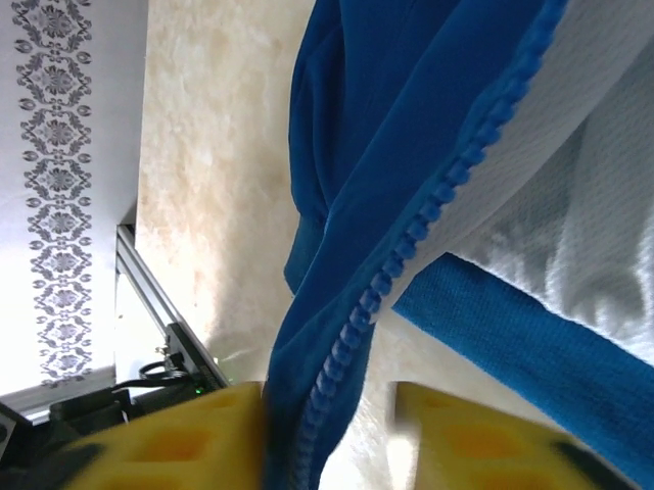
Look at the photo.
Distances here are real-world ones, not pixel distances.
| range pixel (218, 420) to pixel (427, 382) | 14.5cm |
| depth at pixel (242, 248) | 31.2cm |
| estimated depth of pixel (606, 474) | 5.6cm |
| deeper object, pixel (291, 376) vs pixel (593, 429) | pixel (593, 429) |
